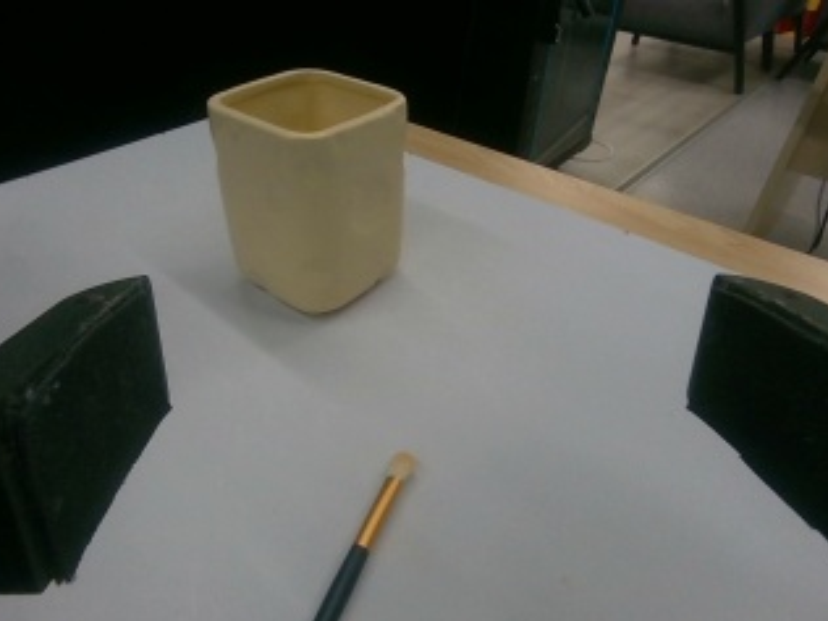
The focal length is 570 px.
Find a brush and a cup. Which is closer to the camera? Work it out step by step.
Brush: at (402, 465), depth ≈ 24.6 cm
Cup: at (307, 242), depth ≈ 29.3 cm
Compare the depths: 24.6 < 29.3
Answer: brush
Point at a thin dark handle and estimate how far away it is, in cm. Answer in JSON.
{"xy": [347, 575], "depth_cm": 20.8}
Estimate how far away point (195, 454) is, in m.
0.255
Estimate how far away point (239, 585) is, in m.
0.210
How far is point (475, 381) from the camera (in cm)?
29.4
